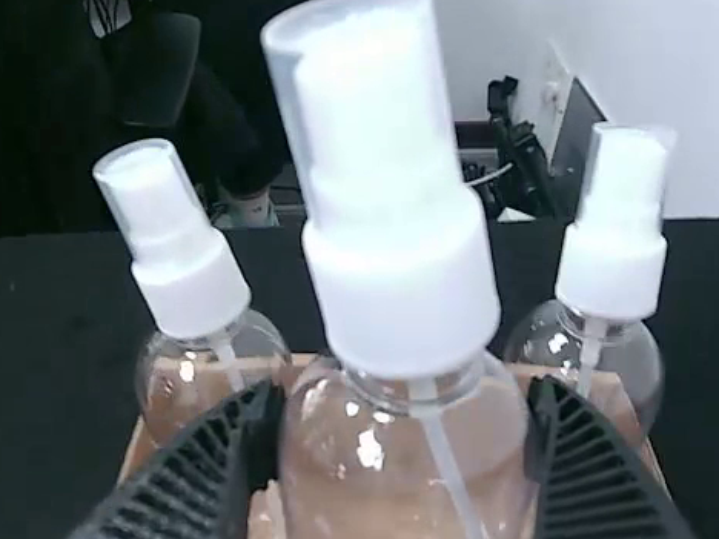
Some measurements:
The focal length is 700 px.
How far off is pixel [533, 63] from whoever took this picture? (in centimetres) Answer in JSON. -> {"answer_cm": 135.4}
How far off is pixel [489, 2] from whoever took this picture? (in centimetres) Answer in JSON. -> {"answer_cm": 137.3}
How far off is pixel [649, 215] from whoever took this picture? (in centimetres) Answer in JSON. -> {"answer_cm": 15.8}
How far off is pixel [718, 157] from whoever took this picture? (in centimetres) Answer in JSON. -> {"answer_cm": 79.2}
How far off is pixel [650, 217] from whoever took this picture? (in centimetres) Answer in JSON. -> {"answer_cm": 15.9}
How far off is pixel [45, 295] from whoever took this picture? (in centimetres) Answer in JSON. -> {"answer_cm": 32.8}
